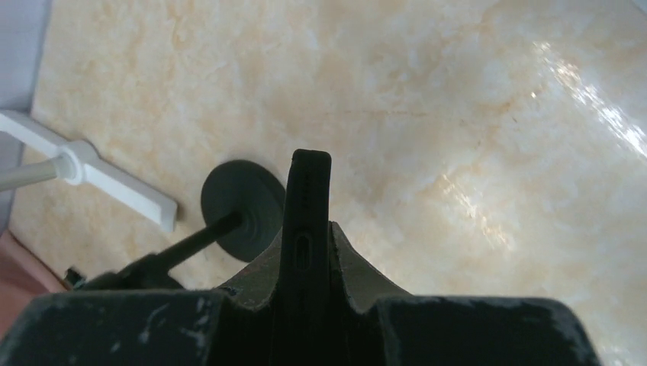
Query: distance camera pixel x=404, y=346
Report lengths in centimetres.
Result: 3.3 cm.
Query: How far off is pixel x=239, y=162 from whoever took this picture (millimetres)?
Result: 325 mm.
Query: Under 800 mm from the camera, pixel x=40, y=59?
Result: Yes.
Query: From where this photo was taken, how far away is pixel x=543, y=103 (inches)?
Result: 8.3 in.
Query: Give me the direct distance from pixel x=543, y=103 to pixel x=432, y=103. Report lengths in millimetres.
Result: 70 mm.
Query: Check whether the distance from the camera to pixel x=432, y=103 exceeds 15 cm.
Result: Yes.
